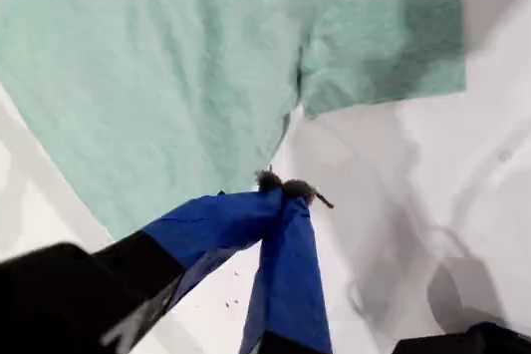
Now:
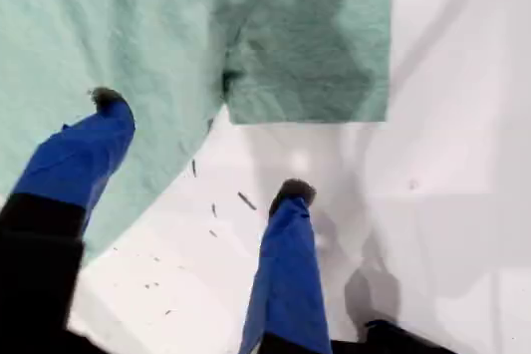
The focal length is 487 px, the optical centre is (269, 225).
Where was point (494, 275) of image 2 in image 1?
out of view
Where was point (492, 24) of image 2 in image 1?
out of view
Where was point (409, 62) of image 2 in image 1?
[483, 26]
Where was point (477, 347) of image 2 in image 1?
out of view
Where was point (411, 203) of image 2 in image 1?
[502, 177]
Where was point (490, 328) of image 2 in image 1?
out of view
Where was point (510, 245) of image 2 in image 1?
out of view
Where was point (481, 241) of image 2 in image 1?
out of view
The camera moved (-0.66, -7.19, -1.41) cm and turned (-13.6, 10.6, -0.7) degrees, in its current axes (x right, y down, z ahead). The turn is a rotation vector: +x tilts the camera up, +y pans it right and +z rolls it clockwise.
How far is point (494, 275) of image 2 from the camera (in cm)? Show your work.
In image 1: out of view, so can't triangulate
Depth by eye ~ 27.1 cm
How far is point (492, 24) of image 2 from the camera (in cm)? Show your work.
In image 1: out of view, so can't triangulate
Depth by eye ~ 21.9 cm
